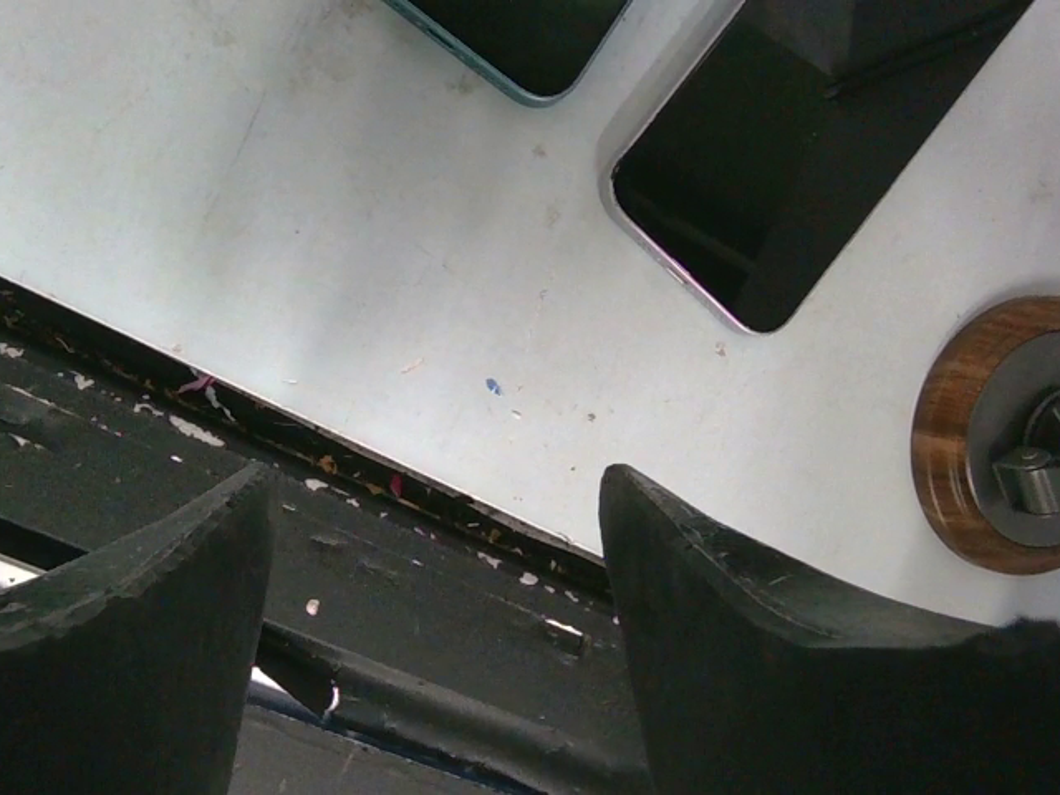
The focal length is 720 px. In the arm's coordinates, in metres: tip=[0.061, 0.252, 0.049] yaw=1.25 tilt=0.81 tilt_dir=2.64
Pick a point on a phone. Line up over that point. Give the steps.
Phone: at (525, 42)
Spot straight below the gripper: (408, 448)
Gap right in the picture ≈ 0.032 m
Gap up in the picture ≈ 0.107 m
Picture right, in the arm's axes = (cos(yaw), sin(yaw)) = (cos(1.25), sin(1.25)) = (0.315, 0.949)
Picture up, in the arm's axes = (-sin(yaw), cos(yaw)) = (-0.949, 0.315)
Move = gap right · picture right + gap up · picture up = 0.032 · (0.315, 0.949) + 0.107 · (-0.949, 0.315) = (-0.091, 0.064) m
Target = tip + move = (0.061, 0.252) + (-0.091, 0.064) = (-0.030, 0.316) m
Length of the move = √((-0.091)² + 0.064²) = 0.111 m
Lined up before the move (within 0.02 m)? 0.111 ≥ 0.02, so no
